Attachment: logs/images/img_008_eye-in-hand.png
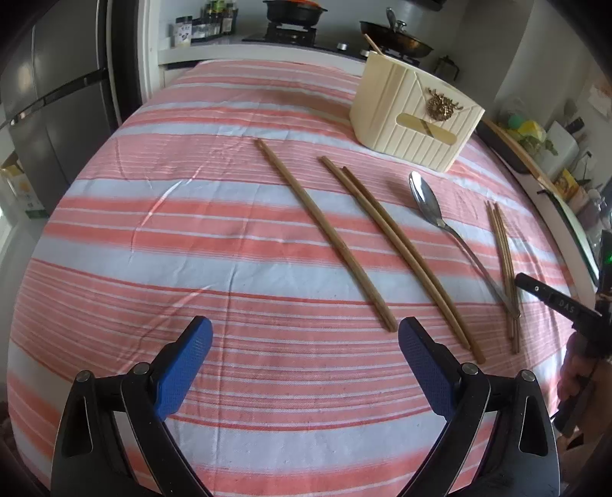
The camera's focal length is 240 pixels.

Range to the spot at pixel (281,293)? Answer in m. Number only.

0.150

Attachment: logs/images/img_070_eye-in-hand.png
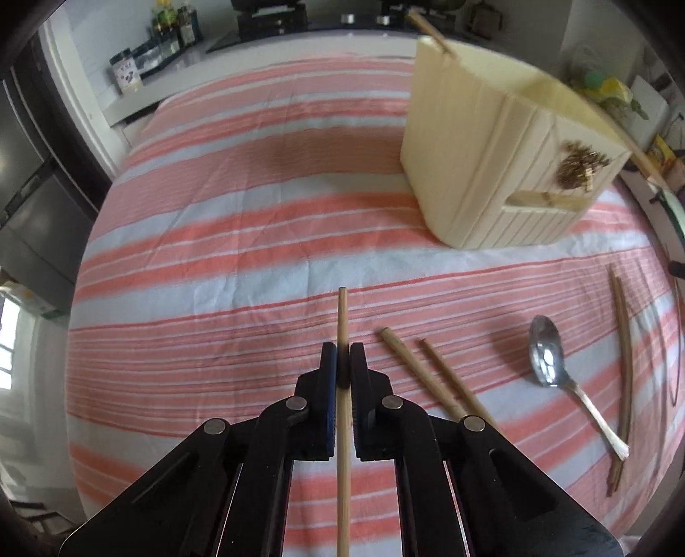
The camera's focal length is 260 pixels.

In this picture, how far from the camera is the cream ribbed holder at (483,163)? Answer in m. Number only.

0.116

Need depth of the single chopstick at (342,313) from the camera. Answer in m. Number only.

0.140

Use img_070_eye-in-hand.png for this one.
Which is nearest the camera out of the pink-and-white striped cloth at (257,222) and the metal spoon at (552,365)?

metal spoon

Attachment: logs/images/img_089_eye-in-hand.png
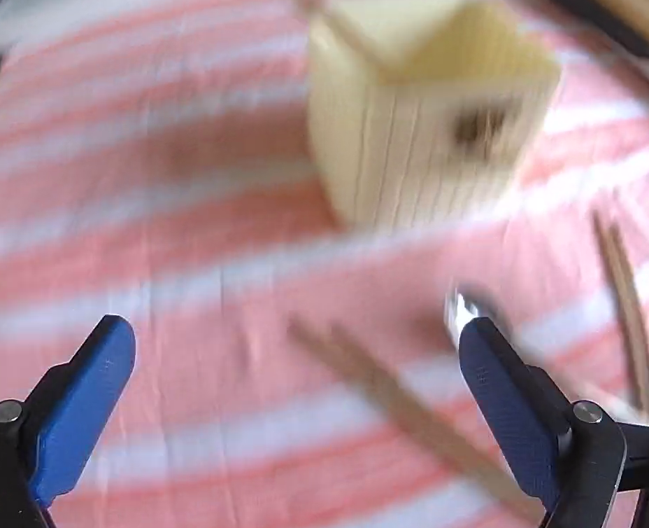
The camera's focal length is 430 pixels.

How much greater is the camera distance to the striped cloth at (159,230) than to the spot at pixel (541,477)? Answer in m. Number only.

0.243

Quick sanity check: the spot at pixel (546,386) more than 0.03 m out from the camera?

Yes

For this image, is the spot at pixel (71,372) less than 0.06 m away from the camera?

No

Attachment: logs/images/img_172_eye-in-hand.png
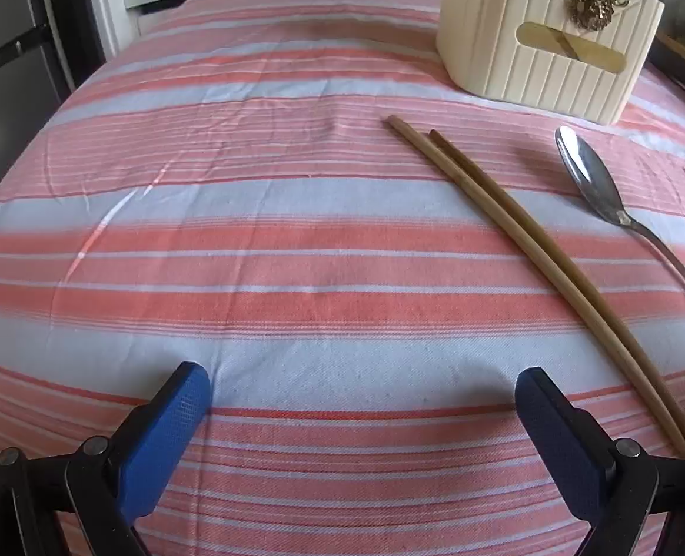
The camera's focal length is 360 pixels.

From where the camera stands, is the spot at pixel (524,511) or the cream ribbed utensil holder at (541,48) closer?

spot at pixel (524,511)

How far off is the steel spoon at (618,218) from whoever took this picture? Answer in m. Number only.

0.156

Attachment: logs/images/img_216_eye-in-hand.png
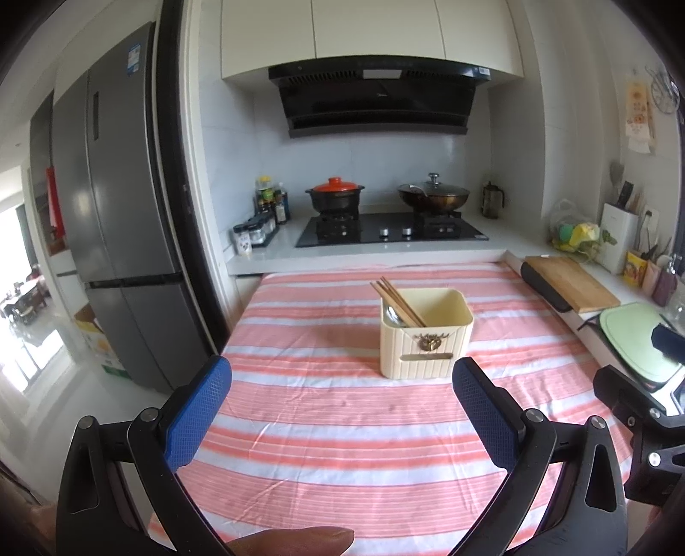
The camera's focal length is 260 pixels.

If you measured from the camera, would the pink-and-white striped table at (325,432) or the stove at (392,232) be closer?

pink-and-white striped table

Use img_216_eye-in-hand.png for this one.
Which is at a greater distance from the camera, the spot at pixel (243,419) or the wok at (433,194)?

wok at (433,194)

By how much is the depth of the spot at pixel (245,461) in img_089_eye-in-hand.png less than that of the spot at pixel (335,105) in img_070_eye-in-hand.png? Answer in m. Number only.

0.039

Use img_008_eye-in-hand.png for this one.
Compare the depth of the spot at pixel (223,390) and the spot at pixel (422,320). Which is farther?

spot at pixel (422,320)

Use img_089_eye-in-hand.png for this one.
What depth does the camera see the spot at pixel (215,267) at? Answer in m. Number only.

0.300

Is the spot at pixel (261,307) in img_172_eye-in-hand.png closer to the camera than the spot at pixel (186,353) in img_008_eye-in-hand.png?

No

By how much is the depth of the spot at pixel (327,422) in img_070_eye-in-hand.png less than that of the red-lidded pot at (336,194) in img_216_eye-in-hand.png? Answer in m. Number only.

0.932

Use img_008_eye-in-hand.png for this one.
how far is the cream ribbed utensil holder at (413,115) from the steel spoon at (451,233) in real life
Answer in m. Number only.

0.149

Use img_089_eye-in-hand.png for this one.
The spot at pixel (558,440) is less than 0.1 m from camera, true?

Yes

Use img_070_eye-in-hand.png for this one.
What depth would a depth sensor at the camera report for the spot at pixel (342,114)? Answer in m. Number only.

0.264

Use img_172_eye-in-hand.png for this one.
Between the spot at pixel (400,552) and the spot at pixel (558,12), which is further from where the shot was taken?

spot at pixel (558,12)

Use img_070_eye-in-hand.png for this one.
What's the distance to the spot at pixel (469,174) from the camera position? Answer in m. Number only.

0.128

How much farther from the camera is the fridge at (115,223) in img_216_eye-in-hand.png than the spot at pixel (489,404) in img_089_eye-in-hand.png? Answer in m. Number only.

0.663

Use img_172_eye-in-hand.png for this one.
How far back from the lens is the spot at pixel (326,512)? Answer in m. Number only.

0.088

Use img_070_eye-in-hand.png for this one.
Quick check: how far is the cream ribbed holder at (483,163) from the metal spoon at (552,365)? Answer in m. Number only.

0.138

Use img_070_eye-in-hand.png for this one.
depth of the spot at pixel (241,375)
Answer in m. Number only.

0.145

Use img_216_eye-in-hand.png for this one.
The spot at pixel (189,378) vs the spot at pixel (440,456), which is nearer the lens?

spot at pixel (440,456)

